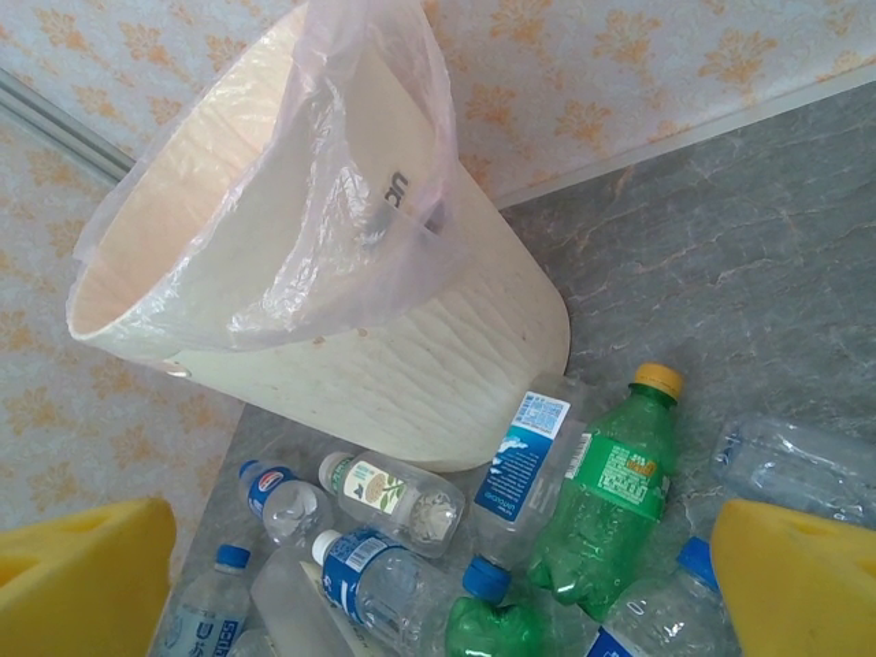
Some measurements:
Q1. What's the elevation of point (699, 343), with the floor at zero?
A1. Around 0.0 centimetres.

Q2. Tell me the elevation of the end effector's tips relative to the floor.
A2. Around 28.8 centimetres.

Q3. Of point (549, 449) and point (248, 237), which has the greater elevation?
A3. Point (248, 237).

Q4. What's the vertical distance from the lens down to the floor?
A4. Around 36.4 centimetres.

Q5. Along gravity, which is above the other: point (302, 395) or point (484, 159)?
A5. Point (302, 395).

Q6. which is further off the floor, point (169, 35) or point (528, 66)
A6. Point (169, 35).

